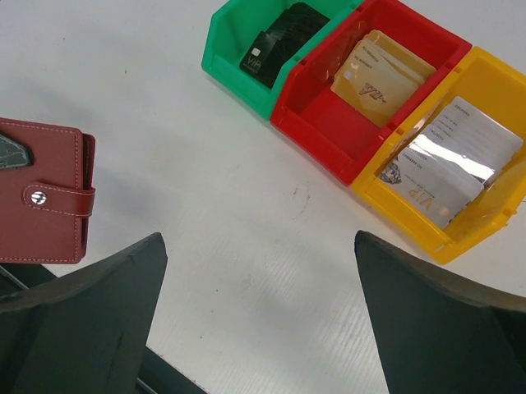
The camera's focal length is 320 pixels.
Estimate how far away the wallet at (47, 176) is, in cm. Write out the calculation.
Physical span ≈ 10.0 cm
Edge pixels: (47, 125), (47, 263)
Span in pixels = 263 − 125 = 138 px
Distance from the camera = focal length × physical span / span in pixels = 320 × 10.0 / 138 = 23.2 cm
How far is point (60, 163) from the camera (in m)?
0.223
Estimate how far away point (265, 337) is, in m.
0.337
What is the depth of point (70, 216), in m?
0.231
